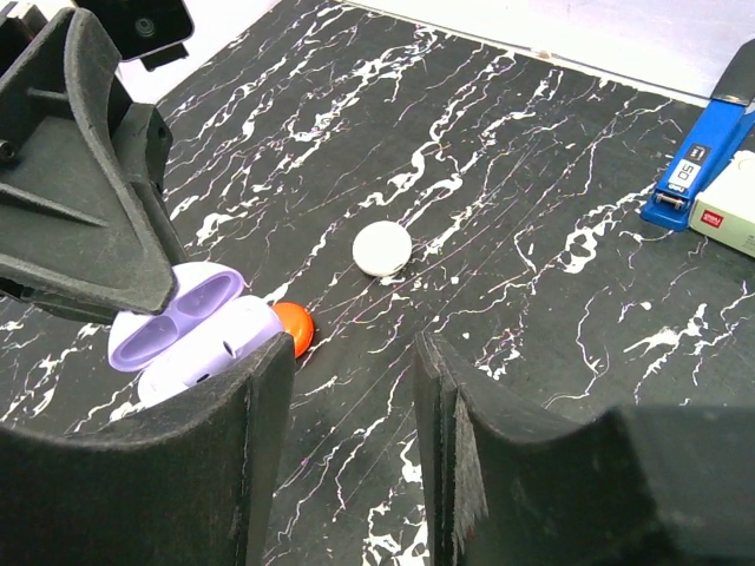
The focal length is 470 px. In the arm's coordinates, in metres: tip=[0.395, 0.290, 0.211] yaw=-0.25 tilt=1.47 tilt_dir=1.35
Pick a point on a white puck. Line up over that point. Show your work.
White puck: pixel (382, 250)
Where the gripper would land: (439, 466)
Gap right in the image ≈ -0.031 m
Gap up in the image ≈ 0.169 m
Image right, in the arm's axes = (cos(yaw), sin(yaw)) = (cos(-0.25), sin(-0.25)) = (0.969, -0.247)
Image up, in the arm's axes = (-sin(yaw), cos(yaw)) = (0.247, 0.969)
Move = gap right · image right + gap up · image up = -0.031 · (0.969, -0.247) + 0.169 · (0.247, 0.969) = (0.012, 0.171) m
Target = tip + move = (0.395, 0.290) + (0.012, 0.171) = (0.407, 0.461) m
Length of the move = √(0.012² + 0.171²) = 0.171 m
Lined up to begin with (within 0.02 m)? 0.171 ≥ 0.02, so no
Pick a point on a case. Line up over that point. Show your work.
Case: pixel (189, 330)
Where the gripper would land: (439, 466)
Gap right in the image ≈ -0.054 m
Gap up in the image ≈ 0.005 m
Image right, in the arm's axes = (cos(yaw), sin(yaw)) = (cos(-0.25), sin(-0.25)) = (0.969, -0.247)
Image up, in the arm's axes = (-sin(yaw), cos(yaw)) = (0.247, 0.969)
Move = gap right · image right + gap up · image up = -0.054 · (0.969, -0.247) + 0.005 · (0.247, 0.969) = (-0.051, 0.018) m
Target = tip + move = (0.395, 0.290) + (-0.051, 0.018) = (0.344, 0.308) m
Length of the move = √((-0.051)² + 0.018²) = 0.054 m
Lined up to begin with (within 0.02 m)? 0.054 ≥ 0.02, so no
